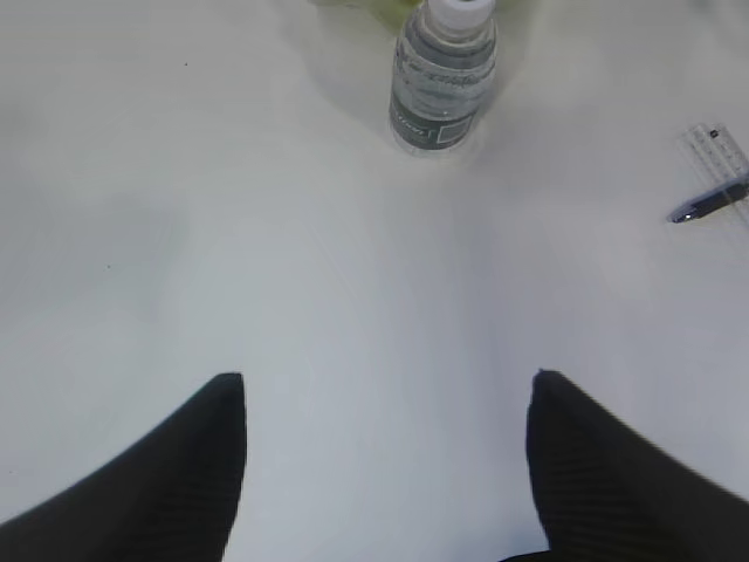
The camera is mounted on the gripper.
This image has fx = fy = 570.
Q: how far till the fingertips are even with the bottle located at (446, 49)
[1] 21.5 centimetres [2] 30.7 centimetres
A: 1
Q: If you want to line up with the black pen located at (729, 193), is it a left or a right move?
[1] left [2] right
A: 2
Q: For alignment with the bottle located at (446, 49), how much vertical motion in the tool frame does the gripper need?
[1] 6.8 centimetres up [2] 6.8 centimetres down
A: 1
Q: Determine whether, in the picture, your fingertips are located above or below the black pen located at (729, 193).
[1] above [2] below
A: 2
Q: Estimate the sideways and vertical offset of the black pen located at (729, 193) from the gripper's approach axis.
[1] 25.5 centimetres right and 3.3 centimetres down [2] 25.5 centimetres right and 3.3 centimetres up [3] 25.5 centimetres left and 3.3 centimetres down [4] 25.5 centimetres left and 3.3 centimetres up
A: 1
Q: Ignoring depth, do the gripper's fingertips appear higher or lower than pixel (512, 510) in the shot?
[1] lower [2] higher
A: 2
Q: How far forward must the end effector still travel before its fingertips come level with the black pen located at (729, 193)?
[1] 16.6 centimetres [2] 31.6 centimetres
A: 2
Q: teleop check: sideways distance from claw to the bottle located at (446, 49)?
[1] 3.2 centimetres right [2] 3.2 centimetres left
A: 1
